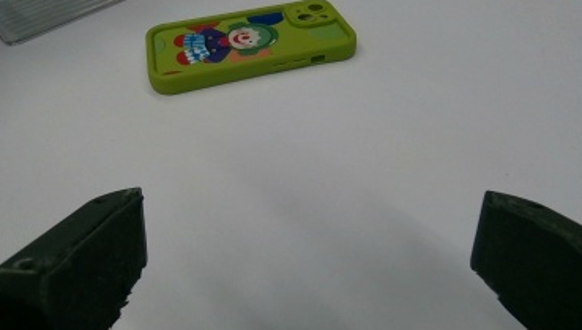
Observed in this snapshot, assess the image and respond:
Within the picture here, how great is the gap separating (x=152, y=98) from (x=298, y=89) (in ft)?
0.332

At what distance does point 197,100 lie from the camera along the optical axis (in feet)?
0.756

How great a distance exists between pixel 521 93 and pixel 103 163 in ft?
0.863

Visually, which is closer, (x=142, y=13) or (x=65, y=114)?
(x=65, y=114)

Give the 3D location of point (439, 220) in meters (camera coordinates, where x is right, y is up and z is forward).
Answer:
(0.071, -0.027, 0.168)

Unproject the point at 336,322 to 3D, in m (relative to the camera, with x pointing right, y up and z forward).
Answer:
(0.018, -0.064, 0.138)

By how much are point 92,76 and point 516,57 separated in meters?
0.310

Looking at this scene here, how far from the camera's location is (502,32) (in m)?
0.275

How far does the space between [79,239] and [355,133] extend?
0.168 metres

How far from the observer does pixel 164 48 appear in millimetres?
251

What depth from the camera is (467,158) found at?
193 millimetres

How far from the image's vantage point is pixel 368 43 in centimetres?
26.9

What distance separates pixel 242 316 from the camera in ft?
0.459

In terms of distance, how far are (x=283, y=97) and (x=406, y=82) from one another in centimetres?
8.4

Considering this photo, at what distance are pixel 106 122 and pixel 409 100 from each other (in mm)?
197

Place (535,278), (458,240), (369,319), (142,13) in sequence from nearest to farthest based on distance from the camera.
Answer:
(535,278), (369,319), (458,240), (142,13)

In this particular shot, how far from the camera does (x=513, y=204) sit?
0.259 feet

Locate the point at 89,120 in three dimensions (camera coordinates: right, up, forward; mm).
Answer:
(-134, 29, 220)

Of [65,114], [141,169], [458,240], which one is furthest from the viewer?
[65,114]

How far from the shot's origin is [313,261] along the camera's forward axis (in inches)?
6.12

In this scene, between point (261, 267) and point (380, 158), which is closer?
point (261, 267)

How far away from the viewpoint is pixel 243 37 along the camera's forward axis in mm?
258

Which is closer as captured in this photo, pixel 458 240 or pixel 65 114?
pixel 458 240
